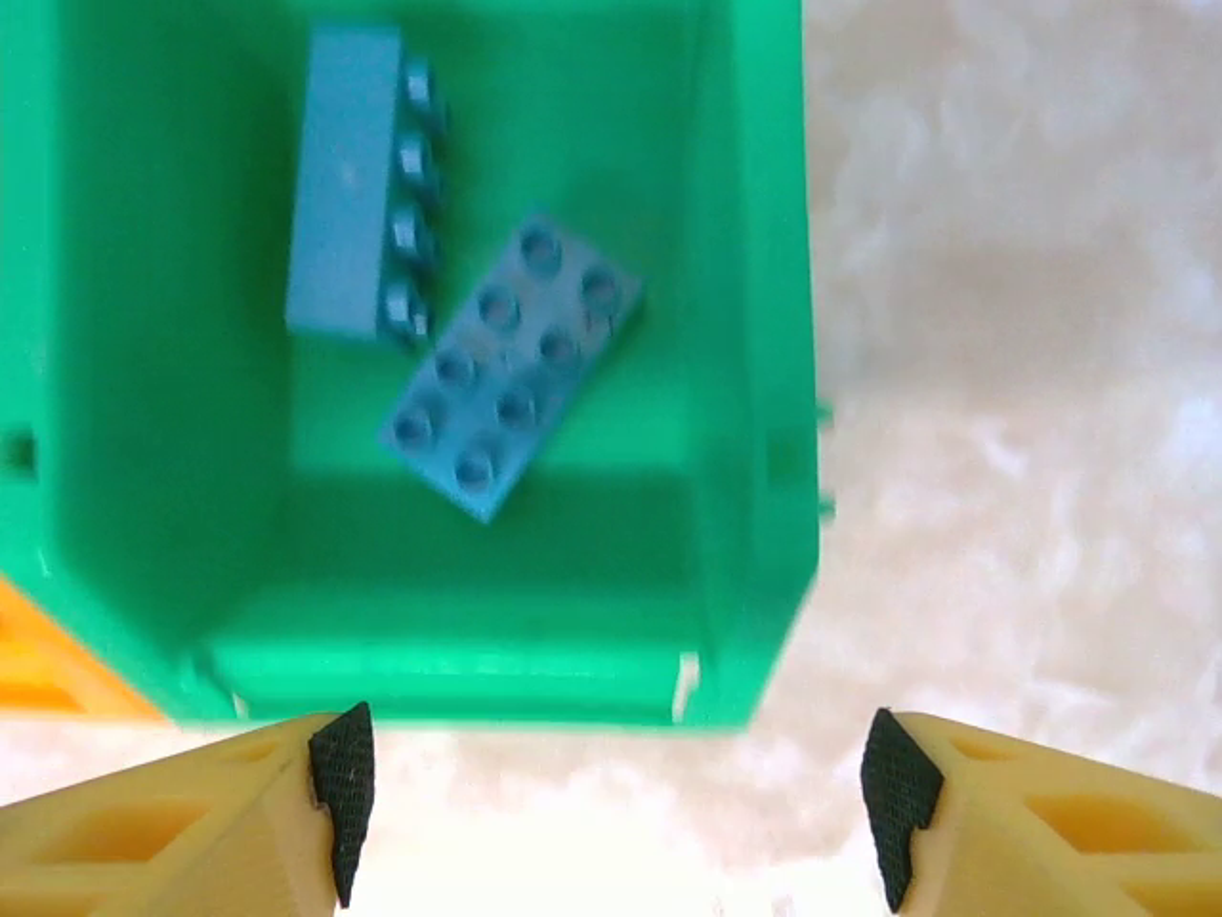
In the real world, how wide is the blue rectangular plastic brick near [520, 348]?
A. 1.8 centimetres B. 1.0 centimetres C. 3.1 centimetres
C
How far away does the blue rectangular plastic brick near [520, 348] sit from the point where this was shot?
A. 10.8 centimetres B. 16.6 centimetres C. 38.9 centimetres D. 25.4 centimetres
B
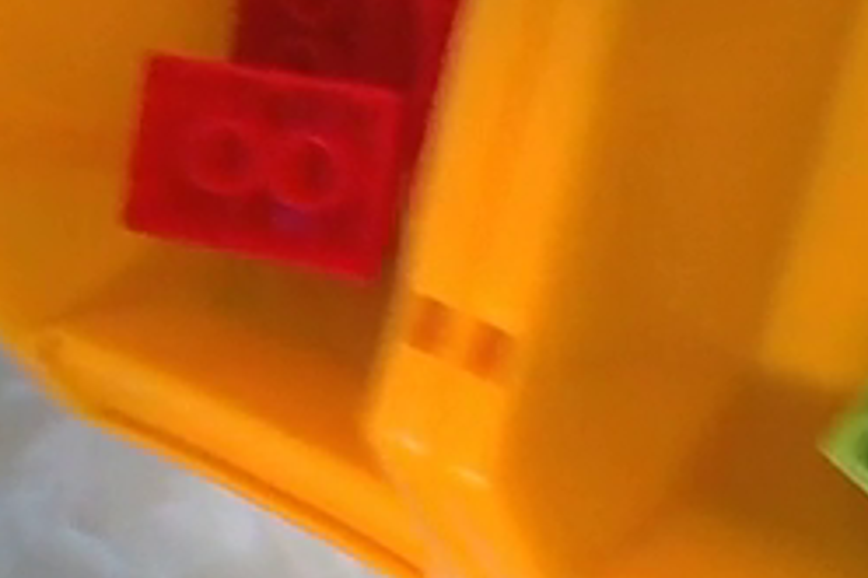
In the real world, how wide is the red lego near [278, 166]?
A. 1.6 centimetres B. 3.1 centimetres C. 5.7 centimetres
B
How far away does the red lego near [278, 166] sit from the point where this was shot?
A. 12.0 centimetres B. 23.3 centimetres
B
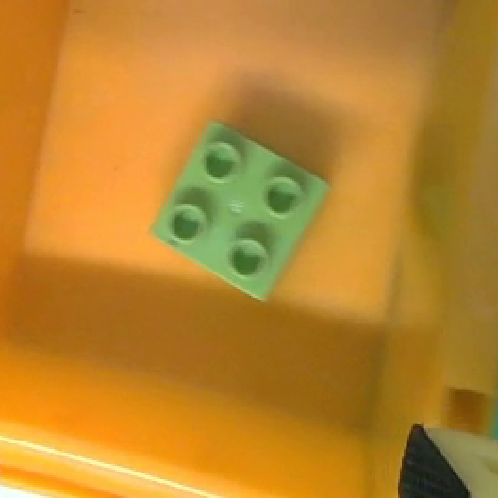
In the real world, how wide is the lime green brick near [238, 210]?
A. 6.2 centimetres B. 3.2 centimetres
B
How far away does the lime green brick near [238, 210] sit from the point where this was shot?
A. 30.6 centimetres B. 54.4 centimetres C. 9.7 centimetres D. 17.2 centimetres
D
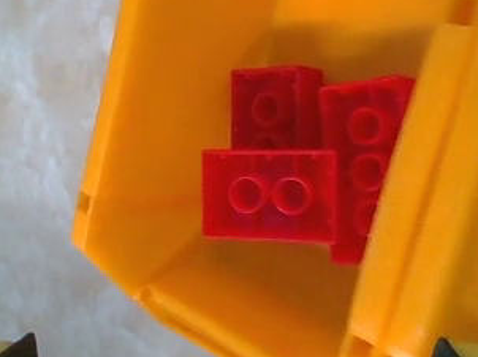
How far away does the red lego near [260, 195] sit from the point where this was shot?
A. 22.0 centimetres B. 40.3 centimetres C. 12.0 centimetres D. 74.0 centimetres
A
